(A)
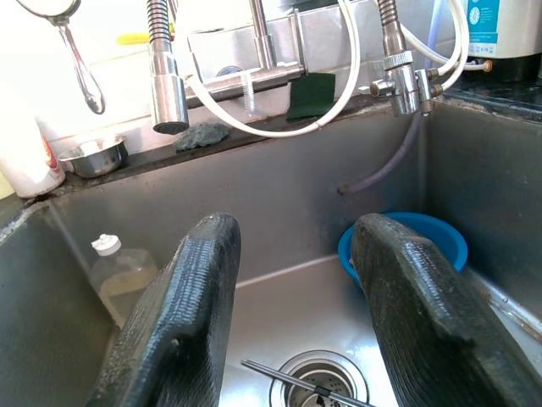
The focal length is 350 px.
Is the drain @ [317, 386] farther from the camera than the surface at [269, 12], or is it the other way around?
The surface at [269, 12].
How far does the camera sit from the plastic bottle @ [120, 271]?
43.5 centimeters.
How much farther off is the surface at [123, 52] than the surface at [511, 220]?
7.7 centimeters.
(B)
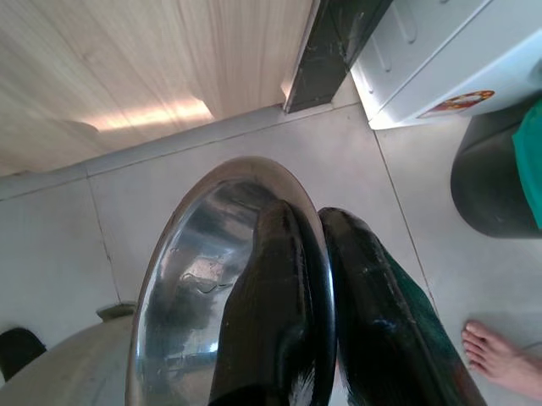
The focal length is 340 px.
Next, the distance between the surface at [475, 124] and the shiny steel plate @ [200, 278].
80.7 centimeters.
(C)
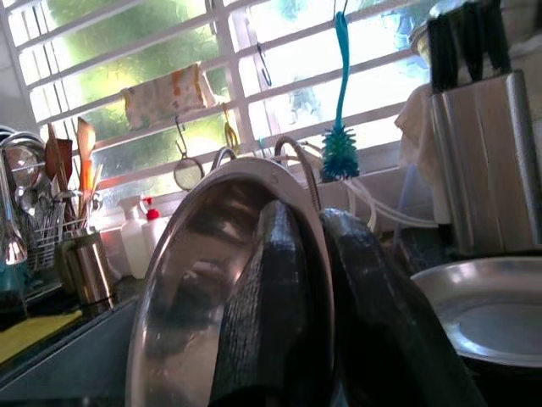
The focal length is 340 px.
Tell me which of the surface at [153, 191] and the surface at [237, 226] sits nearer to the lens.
The surface at [237, 226].
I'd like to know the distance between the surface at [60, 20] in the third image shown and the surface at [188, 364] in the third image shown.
107.6 centimeters.
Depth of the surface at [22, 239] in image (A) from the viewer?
37.4 centimeters.
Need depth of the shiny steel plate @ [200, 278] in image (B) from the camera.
16.8 centimeters.
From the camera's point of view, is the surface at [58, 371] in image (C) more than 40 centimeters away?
Yep.
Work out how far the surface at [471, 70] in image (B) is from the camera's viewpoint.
42.1 centimeters.
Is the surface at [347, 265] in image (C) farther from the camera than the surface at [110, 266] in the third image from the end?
Nope.
